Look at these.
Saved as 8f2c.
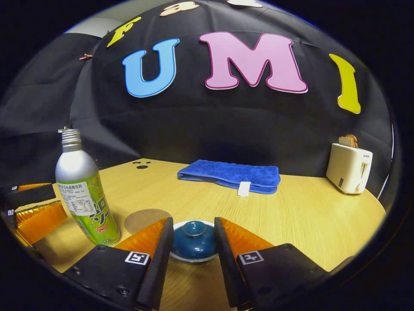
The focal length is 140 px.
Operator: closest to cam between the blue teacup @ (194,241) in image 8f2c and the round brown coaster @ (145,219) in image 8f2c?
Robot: Going with the blue teacup.
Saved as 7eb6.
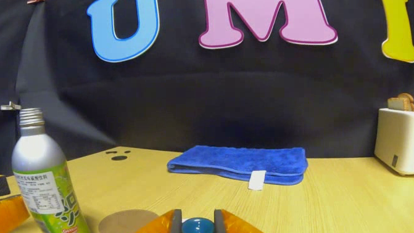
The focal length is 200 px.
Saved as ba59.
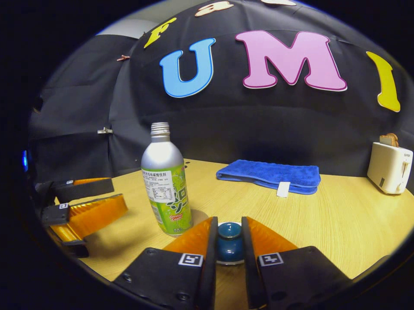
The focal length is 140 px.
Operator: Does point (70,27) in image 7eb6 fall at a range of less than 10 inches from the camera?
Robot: No.
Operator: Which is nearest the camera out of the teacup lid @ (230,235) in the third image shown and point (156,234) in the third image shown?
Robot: The teacup lid @ (230,235) in the third image shown is nearer the lens.
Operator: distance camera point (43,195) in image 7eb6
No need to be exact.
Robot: Somewhere near 5 inches.
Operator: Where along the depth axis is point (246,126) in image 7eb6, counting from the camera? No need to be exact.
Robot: Roughly 22 inches.
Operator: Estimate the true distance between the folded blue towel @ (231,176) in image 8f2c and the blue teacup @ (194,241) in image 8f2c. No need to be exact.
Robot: It comes to 14 inches.
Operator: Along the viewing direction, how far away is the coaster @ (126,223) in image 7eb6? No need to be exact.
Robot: 9 inches.
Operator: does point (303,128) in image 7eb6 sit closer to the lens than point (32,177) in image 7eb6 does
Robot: No.
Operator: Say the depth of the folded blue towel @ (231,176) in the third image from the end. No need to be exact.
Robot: 18 inches or so.
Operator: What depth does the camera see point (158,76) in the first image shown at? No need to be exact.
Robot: Close to 19 inches.
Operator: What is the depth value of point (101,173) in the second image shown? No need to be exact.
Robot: Roughly 19 inches from the viewpoint.
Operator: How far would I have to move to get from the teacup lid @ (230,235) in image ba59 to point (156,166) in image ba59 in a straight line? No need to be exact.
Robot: Best guess: 5 inches.
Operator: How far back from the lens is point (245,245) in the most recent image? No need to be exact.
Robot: About 3 inches.
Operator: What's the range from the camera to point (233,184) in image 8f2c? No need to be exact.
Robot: Roughly 16 inches.
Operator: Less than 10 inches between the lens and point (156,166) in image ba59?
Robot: Yes.
